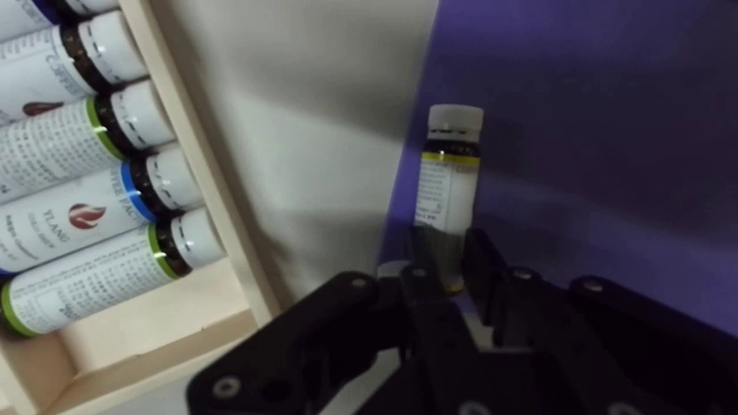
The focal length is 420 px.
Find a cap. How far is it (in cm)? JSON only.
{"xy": [196, 238], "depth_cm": 15.4}
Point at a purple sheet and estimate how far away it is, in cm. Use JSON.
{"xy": [601, 78], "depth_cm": 19.9}
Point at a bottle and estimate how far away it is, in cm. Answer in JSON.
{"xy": [65, 62], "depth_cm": 13.7}
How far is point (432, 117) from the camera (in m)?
0.168
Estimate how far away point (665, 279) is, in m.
0.225
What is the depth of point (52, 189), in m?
0.146
